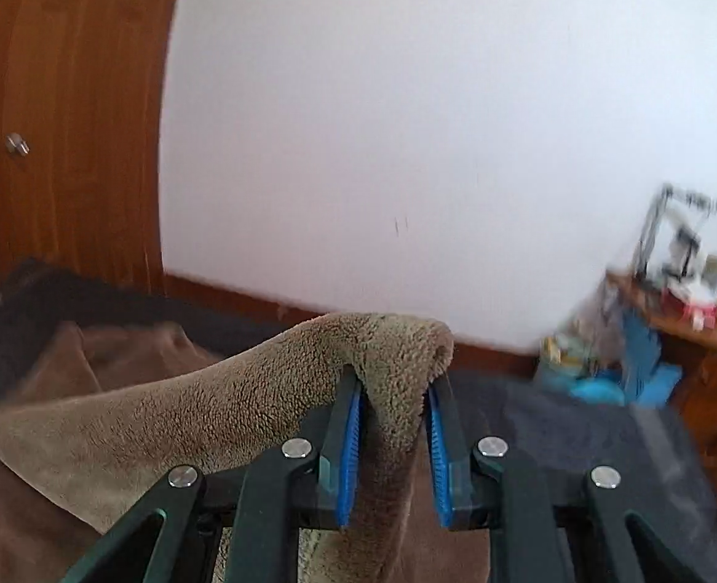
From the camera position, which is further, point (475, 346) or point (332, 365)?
point (475, 346)

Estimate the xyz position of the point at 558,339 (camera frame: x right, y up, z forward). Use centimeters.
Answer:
(78.0, -19.6, 135.2)

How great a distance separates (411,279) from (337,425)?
1.445 meters

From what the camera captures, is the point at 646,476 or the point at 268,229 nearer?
the point at 646,476

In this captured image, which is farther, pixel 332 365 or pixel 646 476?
pixel 646 476

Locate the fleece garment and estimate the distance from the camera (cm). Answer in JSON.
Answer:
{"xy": [154, 412], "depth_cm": 12.8}

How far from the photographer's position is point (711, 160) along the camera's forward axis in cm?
99.3

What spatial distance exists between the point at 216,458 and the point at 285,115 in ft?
4.770

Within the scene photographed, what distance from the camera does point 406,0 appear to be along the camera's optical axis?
107.0 centimetres

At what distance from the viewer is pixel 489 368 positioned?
5.135 ft

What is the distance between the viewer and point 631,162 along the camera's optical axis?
1.116m

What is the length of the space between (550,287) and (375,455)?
1.513m

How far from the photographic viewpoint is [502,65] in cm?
110.1

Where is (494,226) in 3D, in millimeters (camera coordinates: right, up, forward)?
(511, 243, 1362)

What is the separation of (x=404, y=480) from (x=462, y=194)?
4.450 ft

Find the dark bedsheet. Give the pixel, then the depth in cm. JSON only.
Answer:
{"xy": [585, 412], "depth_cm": 37.4}

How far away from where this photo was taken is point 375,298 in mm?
1577

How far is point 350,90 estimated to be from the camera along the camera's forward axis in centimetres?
126.3

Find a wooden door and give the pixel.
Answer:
[87,74]

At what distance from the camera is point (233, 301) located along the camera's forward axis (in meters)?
1.694
